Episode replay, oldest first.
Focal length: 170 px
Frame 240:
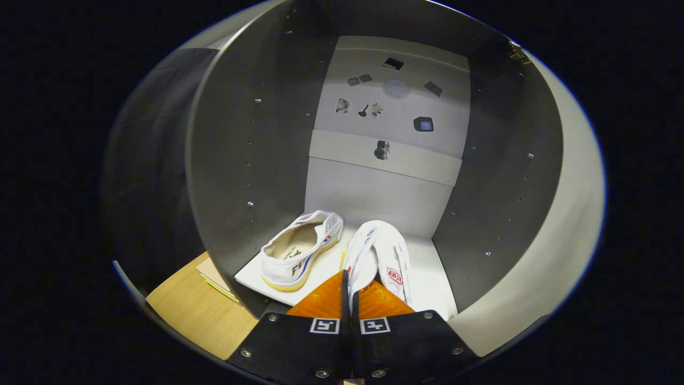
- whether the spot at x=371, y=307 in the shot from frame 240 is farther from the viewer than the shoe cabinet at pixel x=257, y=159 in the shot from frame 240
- No.
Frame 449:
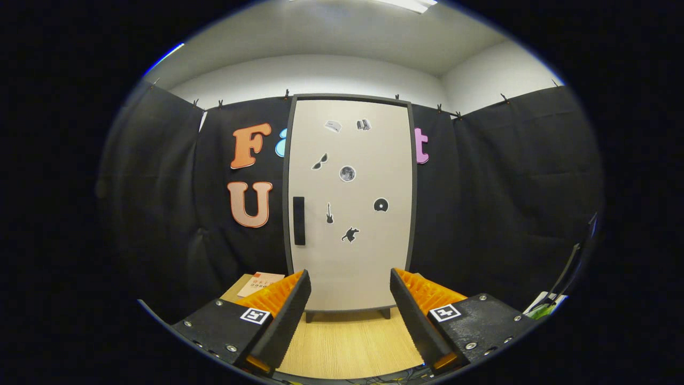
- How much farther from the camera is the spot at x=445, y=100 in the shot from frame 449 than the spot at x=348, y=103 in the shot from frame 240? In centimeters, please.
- 114.1 centimeters.
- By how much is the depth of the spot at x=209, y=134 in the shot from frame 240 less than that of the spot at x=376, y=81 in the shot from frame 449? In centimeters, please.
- 120.7 centimeters.
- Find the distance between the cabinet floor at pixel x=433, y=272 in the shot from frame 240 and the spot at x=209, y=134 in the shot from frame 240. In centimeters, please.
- 42.5 centimeters.
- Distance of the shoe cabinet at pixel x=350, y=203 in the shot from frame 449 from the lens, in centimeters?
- 47.9 centimeters.
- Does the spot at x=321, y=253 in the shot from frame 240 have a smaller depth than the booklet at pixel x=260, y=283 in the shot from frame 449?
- Yes.
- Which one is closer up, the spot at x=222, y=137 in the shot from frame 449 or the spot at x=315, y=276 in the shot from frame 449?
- The spot at x=315, y=276 in the shot from frame 449.
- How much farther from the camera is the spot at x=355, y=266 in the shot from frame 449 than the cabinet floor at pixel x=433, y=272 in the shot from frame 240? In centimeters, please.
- 21.1 centimeters.
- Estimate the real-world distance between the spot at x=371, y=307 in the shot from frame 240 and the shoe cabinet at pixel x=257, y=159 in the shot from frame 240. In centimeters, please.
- 24.9 centimeters.
